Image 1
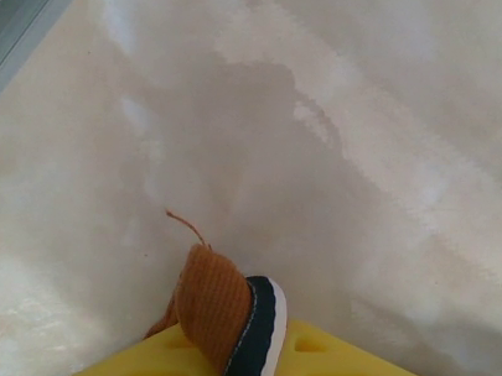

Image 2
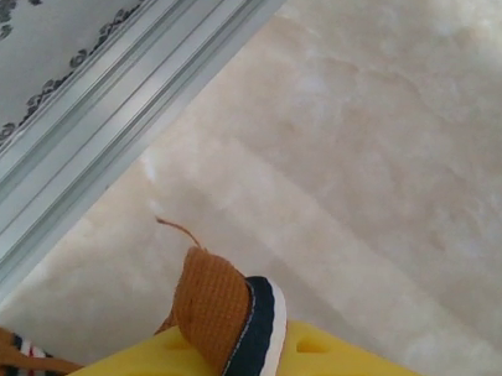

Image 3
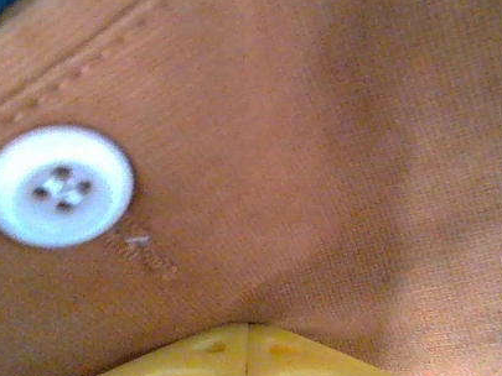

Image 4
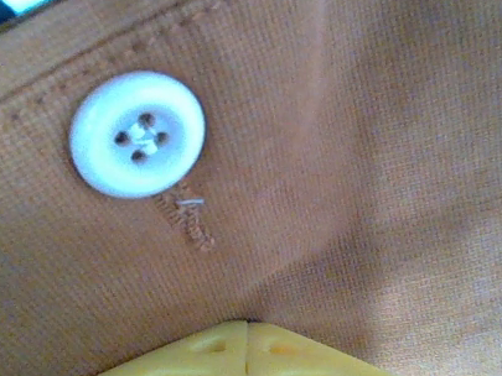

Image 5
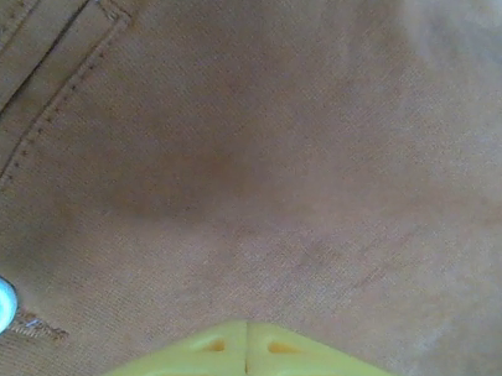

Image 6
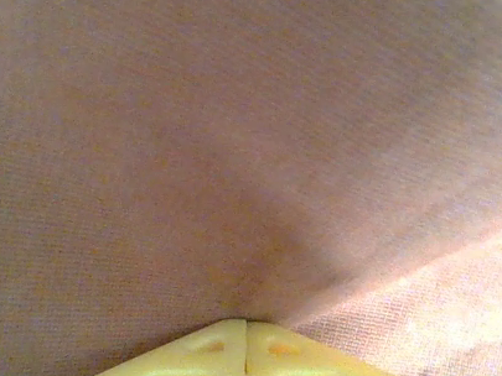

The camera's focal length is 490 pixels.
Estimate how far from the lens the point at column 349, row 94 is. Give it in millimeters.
88 mm
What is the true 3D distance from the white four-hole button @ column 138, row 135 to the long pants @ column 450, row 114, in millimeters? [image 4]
48 mm
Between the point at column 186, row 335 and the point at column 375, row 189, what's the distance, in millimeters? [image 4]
38 mm
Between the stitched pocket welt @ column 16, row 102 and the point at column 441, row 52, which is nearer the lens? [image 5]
the stitched pocket welt @ column 16, row 102
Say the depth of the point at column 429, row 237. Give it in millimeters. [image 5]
164 mm
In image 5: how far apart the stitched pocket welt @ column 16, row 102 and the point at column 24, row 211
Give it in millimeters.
24 mm
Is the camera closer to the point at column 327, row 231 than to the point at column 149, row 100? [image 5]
no
